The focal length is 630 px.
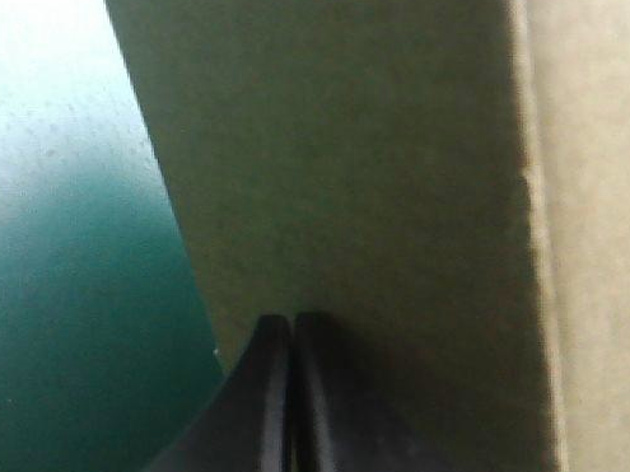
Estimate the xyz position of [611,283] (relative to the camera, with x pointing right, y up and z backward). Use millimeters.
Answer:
(39, -6, -87)

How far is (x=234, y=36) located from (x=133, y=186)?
10.89 inches

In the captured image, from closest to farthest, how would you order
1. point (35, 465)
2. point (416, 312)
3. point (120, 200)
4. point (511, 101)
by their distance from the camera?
point (511, 101), point (416, 312), point (35, 465), point (120, 200)

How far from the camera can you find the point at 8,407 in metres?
0.267

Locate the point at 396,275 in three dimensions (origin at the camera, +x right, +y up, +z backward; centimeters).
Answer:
(1.2, -0.6, -9.6)

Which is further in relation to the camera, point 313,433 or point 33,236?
point 33,236

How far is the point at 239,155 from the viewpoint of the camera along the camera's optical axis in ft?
0.378

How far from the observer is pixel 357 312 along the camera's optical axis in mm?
108

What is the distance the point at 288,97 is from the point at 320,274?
32 millimetres

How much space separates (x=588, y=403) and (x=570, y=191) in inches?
1.28

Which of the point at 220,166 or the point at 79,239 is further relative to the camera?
the point at 79,239

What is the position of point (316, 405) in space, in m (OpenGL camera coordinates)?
(0.000, -0.023, -0.086)

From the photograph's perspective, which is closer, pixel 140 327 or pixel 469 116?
pixel 469 116

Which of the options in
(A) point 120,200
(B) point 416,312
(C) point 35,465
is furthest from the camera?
(A) point 120,200

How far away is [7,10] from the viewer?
34.2 cm

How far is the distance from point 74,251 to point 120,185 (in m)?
0.054

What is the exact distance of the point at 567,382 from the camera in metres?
0.086

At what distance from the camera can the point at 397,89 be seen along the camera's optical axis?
0.080 metres

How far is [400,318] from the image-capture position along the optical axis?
3.91 inches

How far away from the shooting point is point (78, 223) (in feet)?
1.067

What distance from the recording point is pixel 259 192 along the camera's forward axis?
11.6cm

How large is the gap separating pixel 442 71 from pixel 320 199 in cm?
3.4

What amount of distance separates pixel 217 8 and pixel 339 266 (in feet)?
0.156
